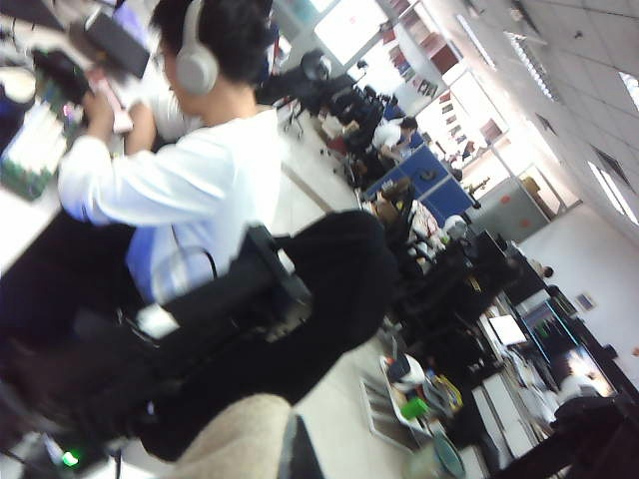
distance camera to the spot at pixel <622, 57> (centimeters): 389.3
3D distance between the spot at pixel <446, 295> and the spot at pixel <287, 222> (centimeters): 162.0
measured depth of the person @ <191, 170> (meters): 0.889
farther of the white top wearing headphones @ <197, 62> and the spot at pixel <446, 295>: spot at pixel <446, 295>
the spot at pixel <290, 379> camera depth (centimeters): 106.2
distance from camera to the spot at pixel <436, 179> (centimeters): 625.0
